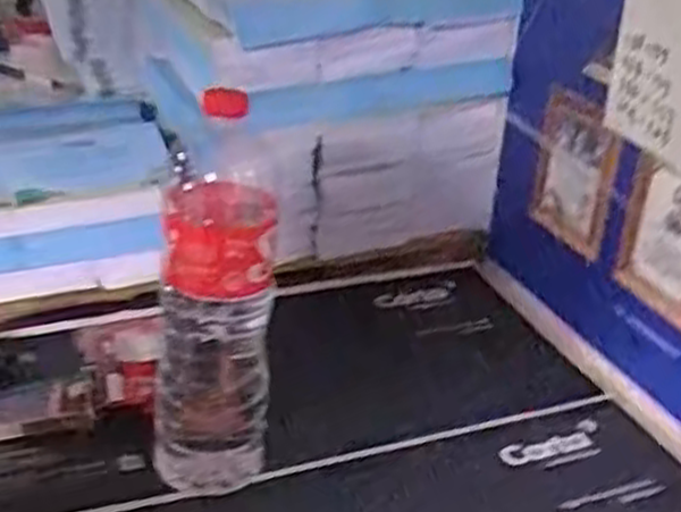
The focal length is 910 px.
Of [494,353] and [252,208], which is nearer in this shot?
[252,208]

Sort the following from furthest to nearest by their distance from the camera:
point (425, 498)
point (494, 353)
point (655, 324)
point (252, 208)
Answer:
1. point (494, 353)
2. point (655, 324)
3. point (425, 498)
4. point (252, 208)

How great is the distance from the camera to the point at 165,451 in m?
0.734

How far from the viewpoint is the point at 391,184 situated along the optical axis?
3.290ft

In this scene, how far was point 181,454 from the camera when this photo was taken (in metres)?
0.721

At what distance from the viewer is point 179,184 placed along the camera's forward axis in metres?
0.626

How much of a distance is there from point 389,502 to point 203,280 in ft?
0.813

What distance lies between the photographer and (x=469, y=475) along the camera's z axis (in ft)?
2.470

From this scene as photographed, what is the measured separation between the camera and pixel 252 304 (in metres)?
0.656

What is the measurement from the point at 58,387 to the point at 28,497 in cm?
10.2

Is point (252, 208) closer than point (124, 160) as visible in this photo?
Yes

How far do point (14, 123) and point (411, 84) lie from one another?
0.427 metres

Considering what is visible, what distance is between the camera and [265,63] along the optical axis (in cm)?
93.9

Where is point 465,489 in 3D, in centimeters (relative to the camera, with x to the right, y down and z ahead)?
(10.4, 19.3, 74.4)

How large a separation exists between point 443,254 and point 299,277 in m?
0.171

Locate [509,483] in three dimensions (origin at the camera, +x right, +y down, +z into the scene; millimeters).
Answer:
(140, 189, 749)

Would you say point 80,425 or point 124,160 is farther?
point 124,160

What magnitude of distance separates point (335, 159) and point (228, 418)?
0.338m

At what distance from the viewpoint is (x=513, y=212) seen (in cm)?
105.2

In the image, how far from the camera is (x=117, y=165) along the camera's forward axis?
0.874m

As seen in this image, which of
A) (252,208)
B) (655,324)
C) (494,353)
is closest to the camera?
(252,208)

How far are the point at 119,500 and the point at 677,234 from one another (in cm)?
52.3

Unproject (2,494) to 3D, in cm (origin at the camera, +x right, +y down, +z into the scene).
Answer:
(-28.0, 19.8, 74.4)
